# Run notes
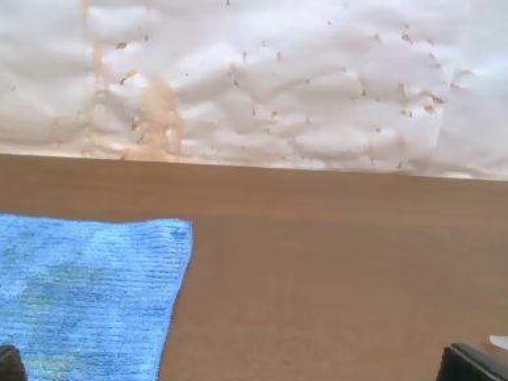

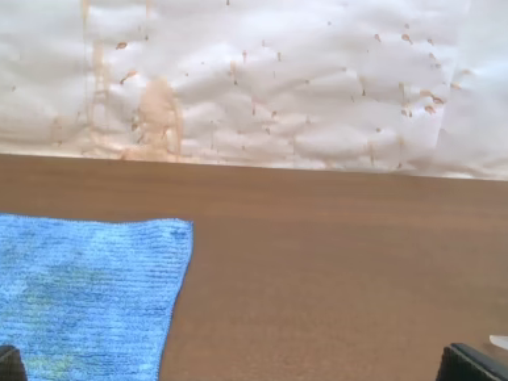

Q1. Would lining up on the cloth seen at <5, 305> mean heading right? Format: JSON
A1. {"answer": false}

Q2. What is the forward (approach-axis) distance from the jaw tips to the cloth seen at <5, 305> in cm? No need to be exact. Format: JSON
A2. {"answer_cm": 20}

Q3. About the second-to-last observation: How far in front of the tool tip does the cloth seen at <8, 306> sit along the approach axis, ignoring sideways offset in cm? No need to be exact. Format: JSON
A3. {"answer_cm": 19}

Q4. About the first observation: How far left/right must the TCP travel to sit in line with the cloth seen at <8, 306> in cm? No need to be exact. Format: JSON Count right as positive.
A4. {"right_cm": -19}

